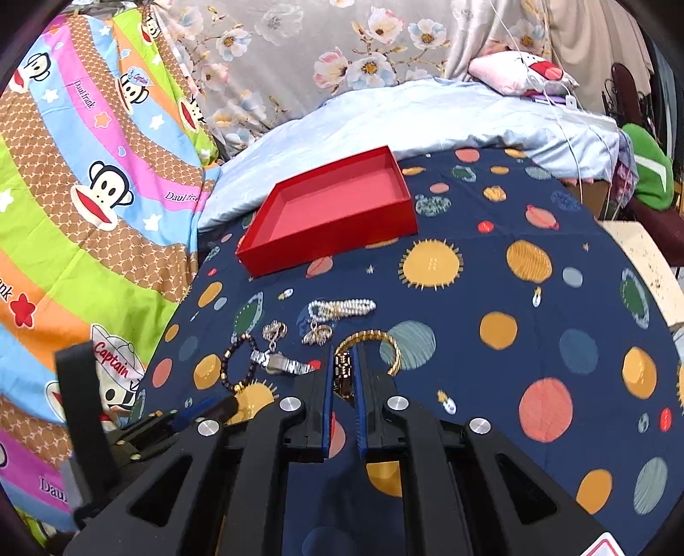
Q1. From point (355, 292), how far is point (535, 173)? Answer in mm. Roughly is fine.
A1. Roughly 358 millimetres in a straight line.

Q2. How far back is point (267, 150) relative to point (355, 292), as seen by the camera? Answer in mm. Roughly is fine.
A2. By about 601 millimetres.

Q3. So how much further back is point (470, 208) than point (533, 319), then? Answer in mm. Roughly is fine.
A3. About 124 millimetres.

Q4. Find the depth of point (541, 420). Answer in mm. Roughly is fine.
A4. About 131 millimetres from the camera.

Q5. Depth to point (545, 142), please. Answer in mm. Roughly is fine.
A5. Its depth is about 373 millimetres.

Q6. Work out how far point (545, 142) is from point (470, 208). Answer in mm. Roughly is fine.
A6. It comes to 336 millimetres.

Q7. I'd like the distance from the camera to point (535, 173). Answer in mm. Roughly is fine.
A7. I'd say 320 millimetres.

